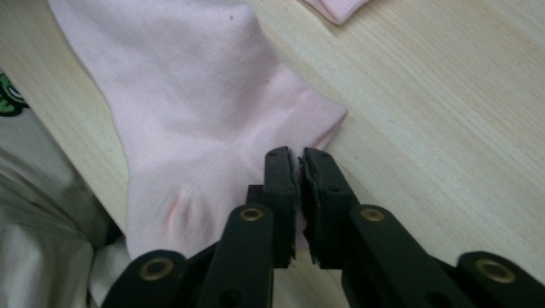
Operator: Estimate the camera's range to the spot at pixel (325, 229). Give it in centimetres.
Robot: 7.3 cm
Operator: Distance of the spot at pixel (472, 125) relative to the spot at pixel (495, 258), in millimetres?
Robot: 81 mm
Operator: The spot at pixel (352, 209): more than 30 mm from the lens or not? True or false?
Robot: true
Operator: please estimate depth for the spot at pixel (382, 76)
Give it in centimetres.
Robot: 12.4 cm
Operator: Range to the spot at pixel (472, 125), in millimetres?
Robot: 118 mm
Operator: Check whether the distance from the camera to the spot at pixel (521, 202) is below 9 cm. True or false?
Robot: false
